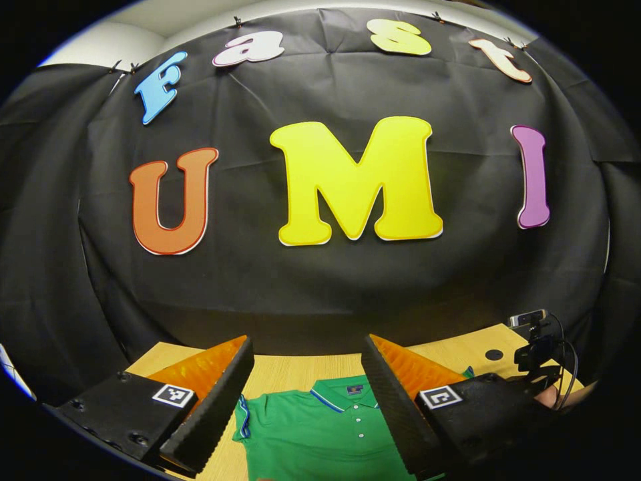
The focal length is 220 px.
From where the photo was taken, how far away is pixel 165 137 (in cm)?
35.8

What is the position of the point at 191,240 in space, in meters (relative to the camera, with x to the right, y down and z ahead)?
(-0.268, 0.000, 0.389)

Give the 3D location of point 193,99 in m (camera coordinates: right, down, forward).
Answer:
(-0.307, -0.397, 0.341)

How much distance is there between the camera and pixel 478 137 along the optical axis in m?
0.317

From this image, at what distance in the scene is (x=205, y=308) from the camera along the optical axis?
1.326 ft

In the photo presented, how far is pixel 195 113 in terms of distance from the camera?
1.155 feet

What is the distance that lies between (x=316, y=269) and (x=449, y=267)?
0.867 feet

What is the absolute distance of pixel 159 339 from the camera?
1.403 ft

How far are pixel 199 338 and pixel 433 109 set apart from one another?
81.4 cm

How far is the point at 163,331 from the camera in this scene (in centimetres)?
42.3

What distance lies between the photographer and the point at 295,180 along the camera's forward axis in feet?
1.196

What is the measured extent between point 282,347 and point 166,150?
23.28 inches

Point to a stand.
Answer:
(532, 341)

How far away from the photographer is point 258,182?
374 millimetres

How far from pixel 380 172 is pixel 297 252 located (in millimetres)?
221
